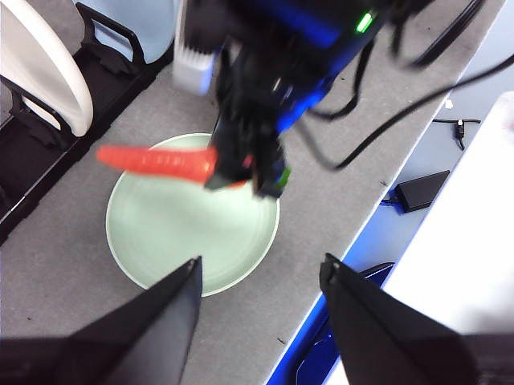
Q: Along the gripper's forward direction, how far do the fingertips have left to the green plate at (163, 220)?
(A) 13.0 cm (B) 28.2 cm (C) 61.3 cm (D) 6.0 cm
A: (B)
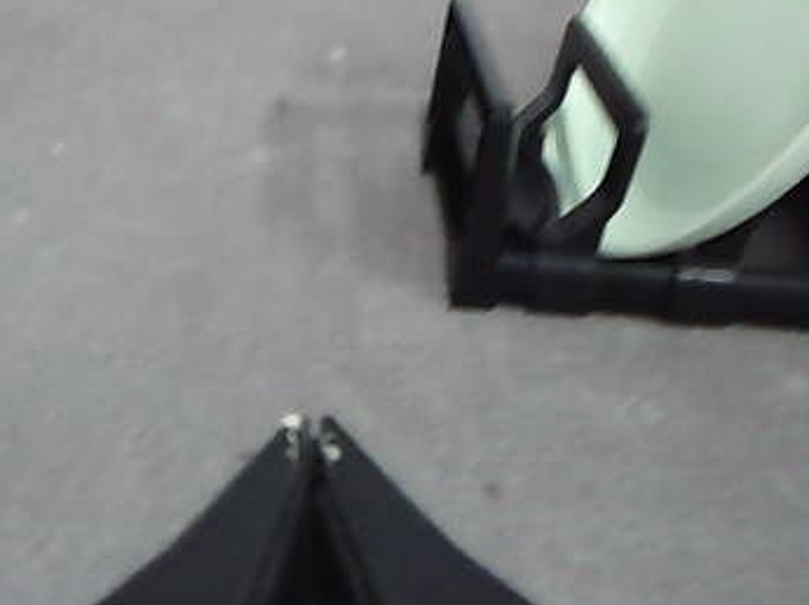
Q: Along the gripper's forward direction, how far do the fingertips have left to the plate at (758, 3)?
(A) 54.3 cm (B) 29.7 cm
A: (B)
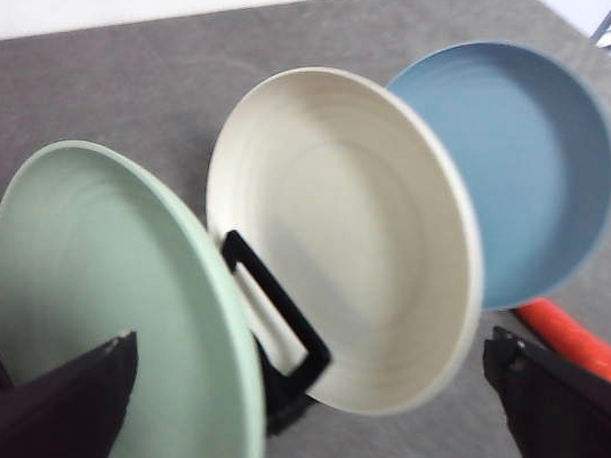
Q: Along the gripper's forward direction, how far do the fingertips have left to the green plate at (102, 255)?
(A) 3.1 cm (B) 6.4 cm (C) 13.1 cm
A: (C)
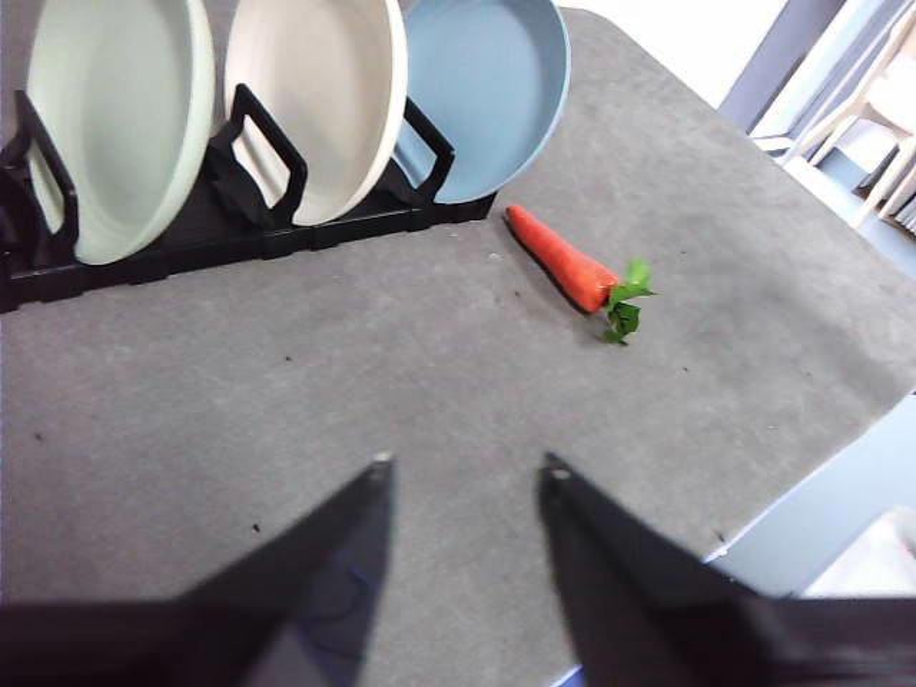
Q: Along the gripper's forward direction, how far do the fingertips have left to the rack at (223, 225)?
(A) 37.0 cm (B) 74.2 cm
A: (A)
